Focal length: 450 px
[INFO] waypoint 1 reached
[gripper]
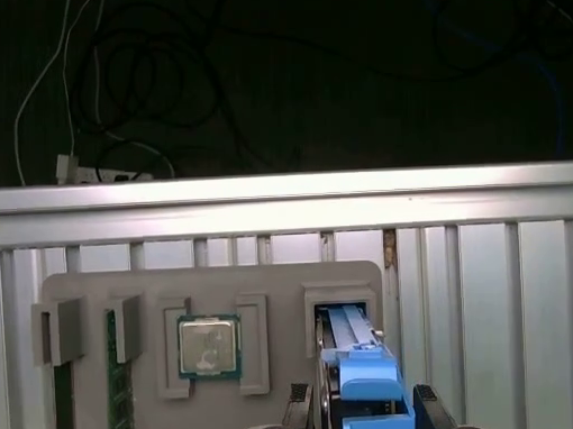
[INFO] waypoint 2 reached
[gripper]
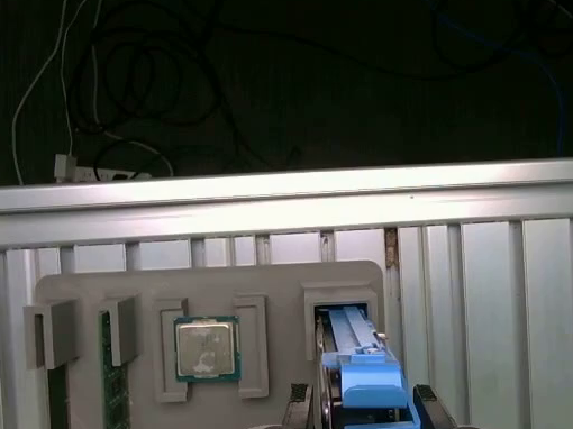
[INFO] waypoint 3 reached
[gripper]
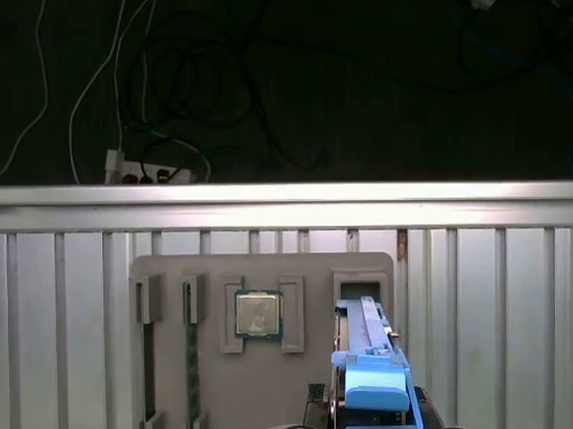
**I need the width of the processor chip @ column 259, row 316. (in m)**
0.035

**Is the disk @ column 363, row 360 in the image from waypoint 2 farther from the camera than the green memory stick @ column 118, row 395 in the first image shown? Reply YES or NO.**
NO

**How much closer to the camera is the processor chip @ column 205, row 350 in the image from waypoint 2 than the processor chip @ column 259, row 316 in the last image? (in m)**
0.086

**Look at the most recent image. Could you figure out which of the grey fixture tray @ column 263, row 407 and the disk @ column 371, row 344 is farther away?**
grey fixture tray

